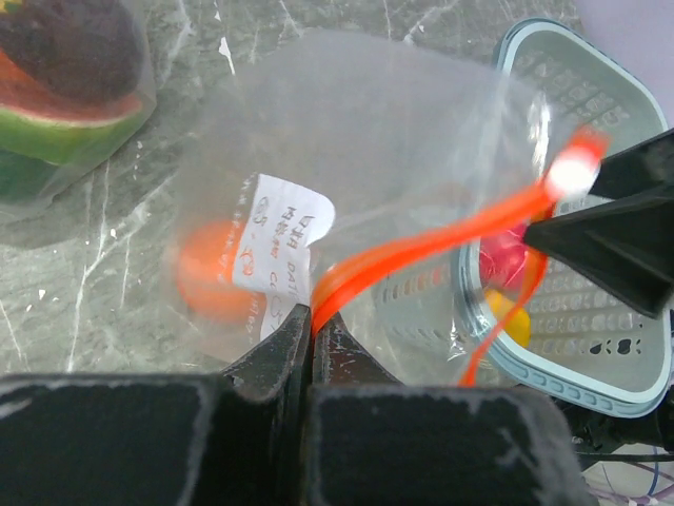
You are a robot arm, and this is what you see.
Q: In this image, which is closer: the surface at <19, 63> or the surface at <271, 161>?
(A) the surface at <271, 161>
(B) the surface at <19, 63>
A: B
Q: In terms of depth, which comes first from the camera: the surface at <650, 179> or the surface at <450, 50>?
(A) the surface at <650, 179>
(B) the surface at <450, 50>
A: A
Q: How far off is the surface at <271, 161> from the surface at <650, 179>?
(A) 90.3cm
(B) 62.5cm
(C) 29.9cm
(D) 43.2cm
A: C
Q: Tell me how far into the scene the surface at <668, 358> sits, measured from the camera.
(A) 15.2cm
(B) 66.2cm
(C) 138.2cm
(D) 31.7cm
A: D
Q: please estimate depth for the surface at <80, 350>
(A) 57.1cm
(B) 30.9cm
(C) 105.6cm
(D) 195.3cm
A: B
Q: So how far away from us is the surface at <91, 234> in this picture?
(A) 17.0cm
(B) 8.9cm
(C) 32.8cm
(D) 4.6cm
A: C
